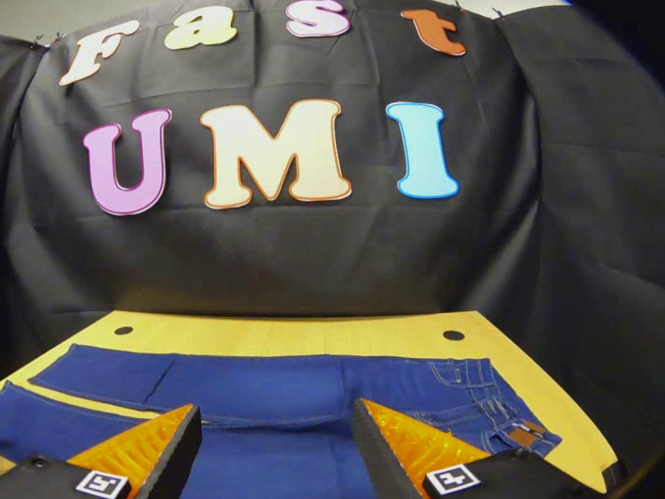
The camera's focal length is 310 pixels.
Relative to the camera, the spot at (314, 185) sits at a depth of 74.3 cm.
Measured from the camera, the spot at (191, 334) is 65.4 cm away.
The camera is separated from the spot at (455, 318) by 78.1 cm.
